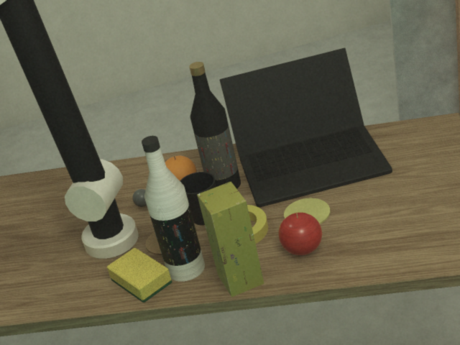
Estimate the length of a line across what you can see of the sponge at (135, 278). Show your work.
Actual size: about 7.9 cm
Endpoints: (127, 291), (151, 258)
Size in pixels = sqrt((151 - 127)^2 + (291 - 258)^2) = 41 px
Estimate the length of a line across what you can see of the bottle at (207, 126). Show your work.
Actual size: about 7.3 cm
Endpoints: (193, 130), (227, 122)
Size in pixels = sqrt((227 - 193)^2 + (130 - 122)^2) = 35 px
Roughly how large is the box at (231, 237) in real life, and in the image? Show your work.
Actual size: about 20.8 cm
Endpoints: (218, 186), (245, 291)
Size in pixels = sqrt((245 - 218)^2 + (291 - 186)^2) = 108 px
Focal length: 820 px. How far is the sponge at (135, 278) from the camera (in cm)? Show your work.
Depth = focal length * actual size / size in pixels = 820 * 7.9 / 41 = 158.0 cm
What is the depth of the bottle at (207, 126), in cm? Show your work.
Depth = focal length * actual size / size in pixels = 820 * 7.3 / 35 = 171.0 cm
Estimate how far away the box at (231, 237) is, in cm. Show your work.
Depth = focal length * actual size / size in pixels = 820 * 20.8 / 108 = 157.9 cm
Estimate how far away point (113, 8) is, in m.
3.728
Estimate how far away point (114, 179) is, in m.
1.646
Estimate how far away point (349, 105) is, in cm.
189.7
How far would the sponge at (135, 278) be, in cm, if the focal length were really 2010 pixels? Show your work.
Depth = focal length * actual size / size in pixels = 2010 * 7.9 / 41 = 387.3 cm
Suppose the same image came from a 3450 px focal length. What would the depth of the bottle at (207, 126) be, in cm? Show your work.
Depth = focal length * actual size / size in pixels = 3450 * 7.3 / 35 = 719.6 cm
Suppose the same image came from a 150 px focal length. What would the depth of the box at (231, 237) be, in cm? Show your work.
Depth = focal length * actual size / size in pixels = 150 * 20.8 / 108 = 28.9 cm
